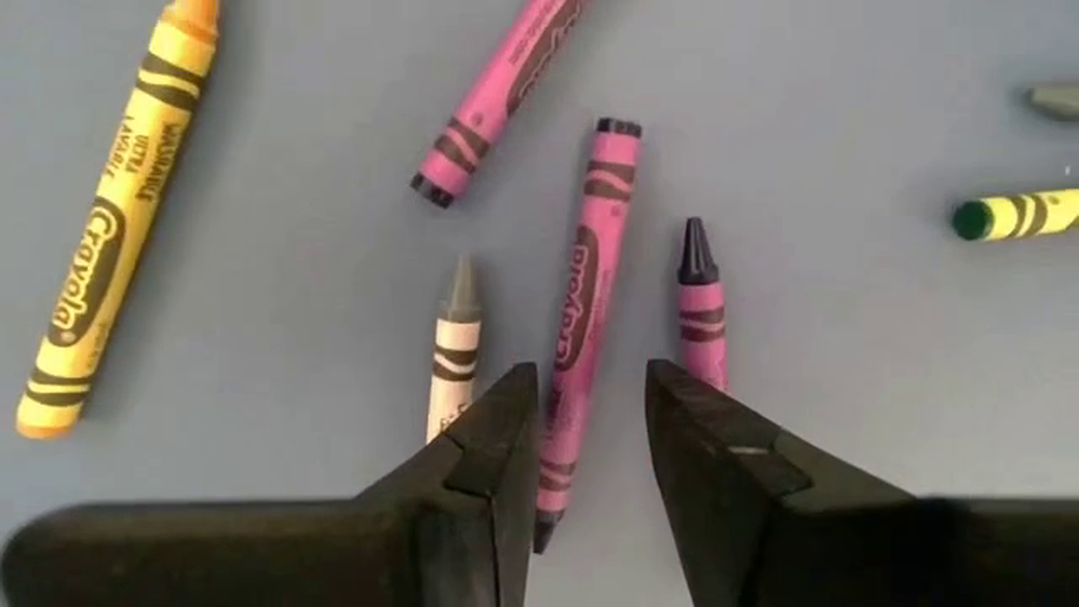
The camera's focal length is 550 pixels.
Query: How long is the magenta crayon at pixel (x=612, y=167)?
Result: My estimate is 0.092 m.
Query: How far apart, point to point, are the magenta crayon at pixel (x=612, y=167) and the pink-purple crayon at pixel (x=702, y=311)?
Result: I'd say 0.033 m.
